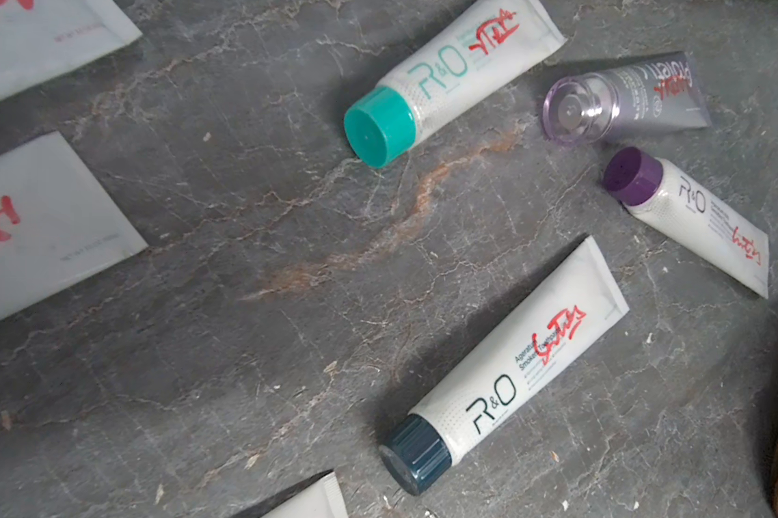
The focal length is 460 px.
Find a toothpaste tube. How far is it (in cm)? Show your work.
Position in the image: (502, 368)
Edges: (479, 343), (531, 396)
Span in the image = sqrt((531 - 479)**2 + (396 - 343)**2) = 74 px
True span ~ 3.4 cm
Distance from the camera = focal length * true span / span in the image = 460 * 3.4 / 74 = 21.1 cm
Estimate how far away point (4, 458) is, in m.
0.155
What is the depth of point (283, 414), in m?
0.193
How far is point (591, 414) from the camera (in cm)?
26.2
